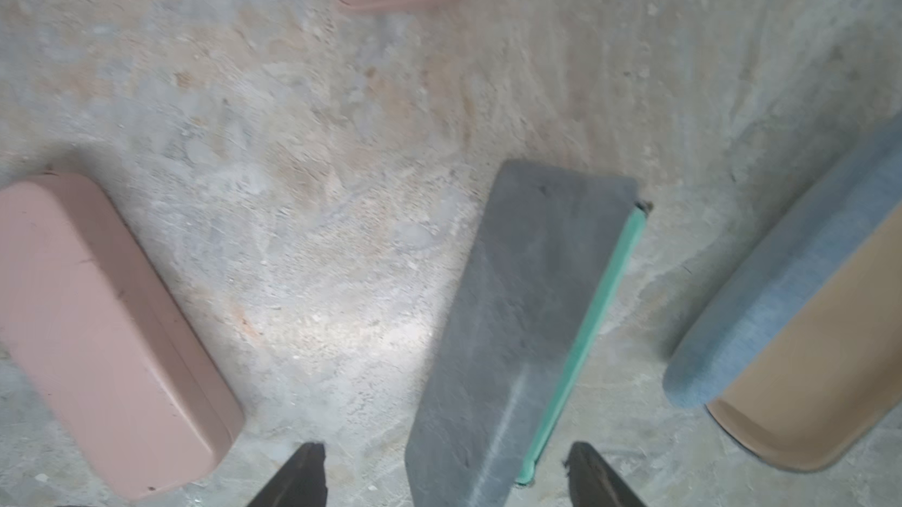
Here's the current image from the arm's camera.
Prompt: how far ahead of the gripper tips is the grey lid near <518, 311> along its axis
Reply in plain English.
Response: For the fingertips to be even with the grey lid near <518, 311>, the arm must advance 5.0 centimetres.

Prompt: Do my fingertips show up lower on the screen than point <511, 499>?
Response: No.

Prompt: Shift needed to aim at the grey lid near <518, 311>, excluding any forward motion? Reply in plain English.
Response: In its own frame, the gripper should go toward the grey lid near <518, 311> by 2.6 centimetres to the right and 0.5 centimetres up.

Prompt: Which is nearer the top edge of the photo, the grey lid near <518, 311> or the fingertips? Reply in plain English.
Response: The grey lid near <518, 311> is nearer the top of the photo than the fingertips.

